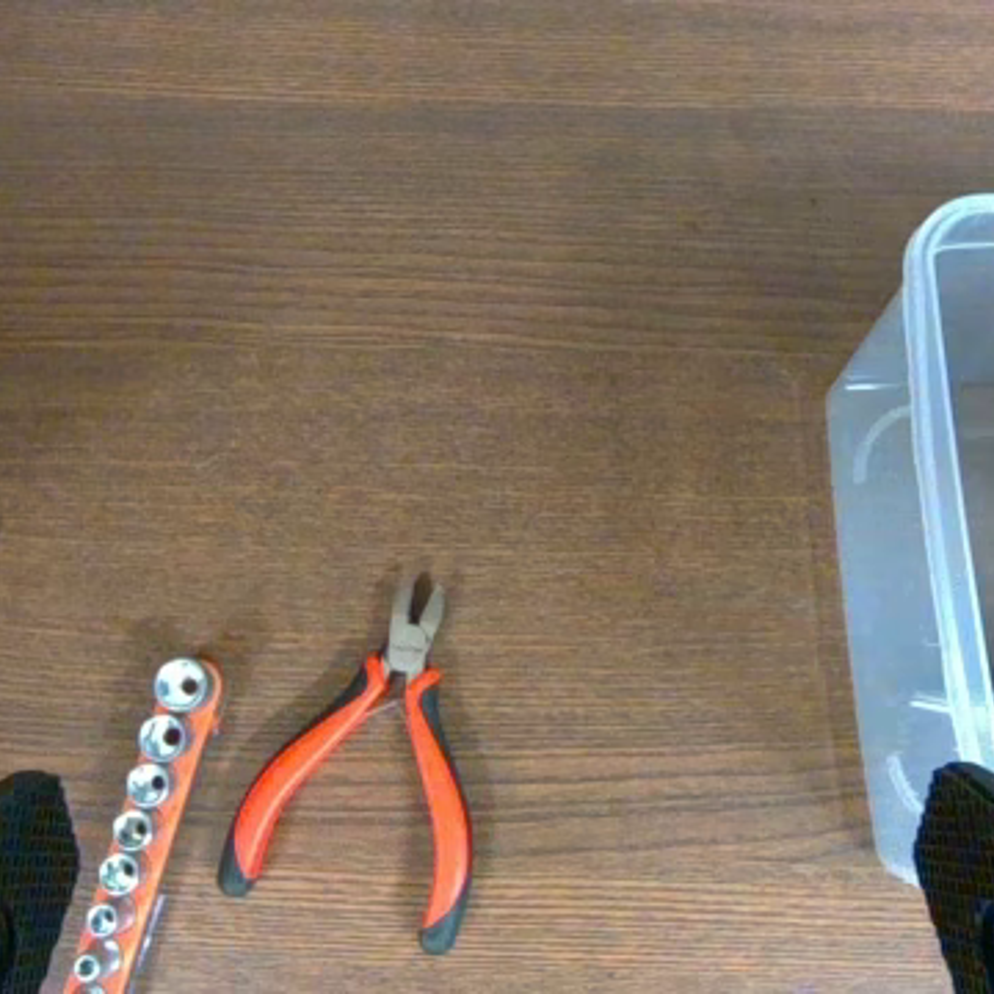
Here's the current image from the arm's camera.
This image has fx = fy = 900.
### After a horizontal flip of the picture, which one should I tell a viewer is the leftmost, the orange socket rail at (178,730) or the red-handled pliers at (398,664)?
the red-handled pliers

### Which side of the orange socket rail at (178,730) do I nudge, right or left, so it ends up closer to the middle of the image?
left

